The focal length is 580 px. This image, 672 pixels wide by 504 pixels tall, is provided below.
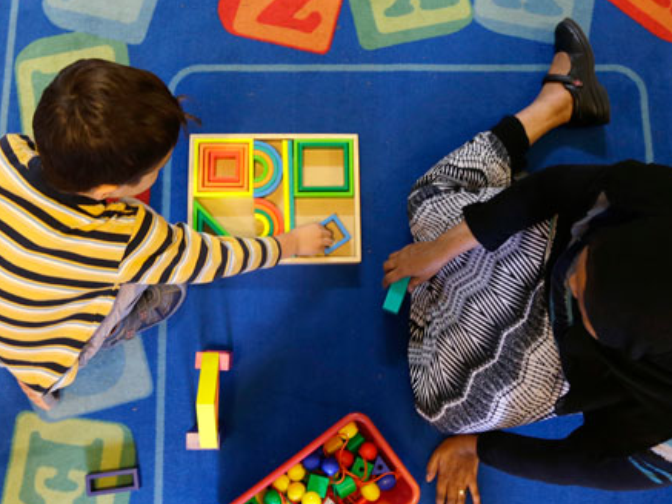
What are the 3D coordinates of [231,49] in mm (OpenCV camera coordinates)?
(-217, -424, 1246)

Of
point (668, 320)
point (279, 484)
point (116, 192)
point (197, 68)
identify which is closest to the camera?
point (668, 320)

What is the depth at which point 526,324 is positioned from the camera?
2.65ft

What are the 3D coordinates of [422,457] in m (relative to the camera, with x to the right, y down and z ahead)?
(0.17, 0.40, 1.11)

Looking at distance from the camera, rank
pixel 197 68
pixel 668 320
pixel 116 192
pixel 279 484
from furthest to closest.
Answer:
pixel 197 68
pixel 279 484
pixel 116 192
pixel 668 320

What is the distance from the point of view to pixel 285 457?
112cm

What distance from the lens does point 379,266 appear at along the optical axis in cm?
116

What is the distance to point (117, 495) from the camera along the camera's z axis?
1109mm

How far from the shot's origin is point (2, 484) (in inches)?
44.2

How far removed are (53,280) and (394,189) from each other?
650 mm

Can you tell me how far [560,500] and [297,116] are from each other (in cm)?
93

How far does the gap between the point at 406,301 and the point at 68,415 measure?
679 millimetres

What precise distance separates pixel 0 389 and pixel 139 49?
0.72 m

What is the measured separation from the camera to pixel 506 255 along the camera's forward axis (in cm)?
84

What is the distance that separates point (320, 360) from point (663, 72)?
3.13ft

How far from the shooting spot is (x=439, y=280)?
1.00m

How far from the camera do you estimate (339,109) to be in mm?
1221

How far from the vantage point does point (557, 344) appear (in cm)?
77

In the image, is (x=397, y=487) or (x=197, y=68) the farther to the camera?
(x=197, y=68)

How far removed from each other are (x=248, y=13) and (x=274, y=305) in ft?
2.04

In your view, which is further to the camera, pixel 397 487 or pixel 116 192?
pixel 397 487

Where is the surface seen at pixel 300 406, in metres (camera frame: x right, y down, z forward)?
(-0.07, 0.30, 1.13)
